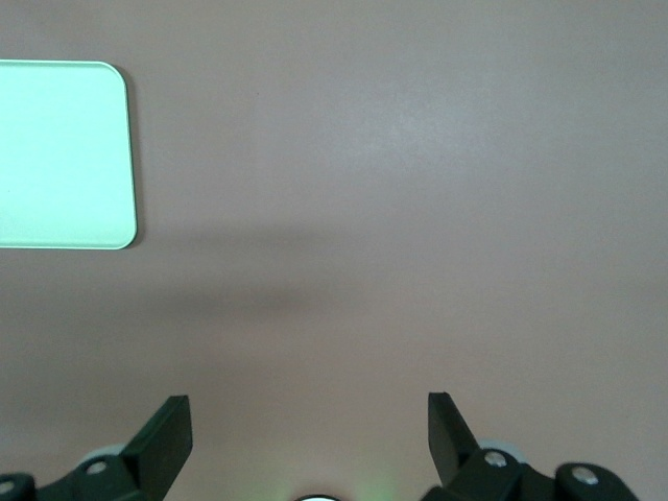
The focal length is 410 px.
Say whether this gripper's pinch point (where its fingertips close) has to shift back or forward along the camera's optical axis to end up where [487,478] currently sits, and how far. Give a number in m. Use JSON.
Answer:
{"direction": "back", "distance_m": 0.068}

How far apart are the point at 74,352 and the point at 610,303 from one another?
856 mm

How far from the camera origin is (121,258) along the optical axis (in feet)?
2.032

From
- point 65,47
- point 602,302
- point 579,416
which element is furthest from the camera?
point 579,416

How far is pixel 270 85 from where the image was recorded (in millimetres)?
564

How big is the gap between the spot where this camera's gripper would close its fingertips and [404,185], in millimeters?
466

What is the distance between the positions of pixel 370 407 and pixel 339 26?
1.894ft

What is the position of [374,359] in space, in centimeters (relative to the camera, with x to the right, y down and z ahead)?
(6.0, 17.2, 64.5)

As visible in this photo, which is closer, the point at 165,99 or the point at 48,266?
the point at 165,99

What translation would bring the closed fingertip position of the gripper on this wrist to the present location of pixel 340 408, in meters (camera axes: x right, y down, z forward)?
(0.018, 0.198, 0.501)

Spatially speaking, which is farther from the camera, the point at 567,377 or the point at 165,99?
the point at 567,377

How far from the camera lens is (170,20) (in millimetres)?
549

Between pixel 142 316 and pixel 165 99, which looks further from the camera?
pixel 142 316

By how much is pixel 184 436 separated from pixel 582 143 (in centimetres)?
63.1

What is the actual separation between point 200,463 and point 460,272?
54.4 cm

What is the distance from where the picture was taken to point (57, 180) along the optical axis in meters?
0.594

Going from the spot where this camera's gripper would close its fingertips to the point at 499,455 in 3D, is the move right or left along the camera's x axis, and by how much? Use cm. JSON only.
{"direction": "right", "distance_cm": 5.3}

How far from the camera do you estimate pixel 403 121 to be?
571mm

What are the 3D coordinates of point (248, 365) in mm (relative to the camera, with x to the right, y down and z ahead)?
(-142, 184, 652)

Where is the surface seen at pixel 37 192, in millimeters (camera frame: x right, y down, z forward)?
(-448, -89, 599)

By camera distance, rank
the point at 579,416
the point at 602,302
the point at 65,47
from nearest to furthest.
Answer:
the point at 65,47, the point at 602,302, the point at 579,416

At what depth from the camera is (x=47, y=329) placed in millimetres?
646

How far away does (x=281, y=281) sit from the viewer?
2.040ft

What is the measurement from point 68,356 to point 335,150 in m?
0.545

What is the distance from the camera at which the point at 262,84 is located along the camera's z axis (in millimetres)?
564

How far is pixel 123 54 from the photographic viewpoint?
559mm

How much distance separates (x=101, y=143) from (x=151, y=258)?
0.181 m
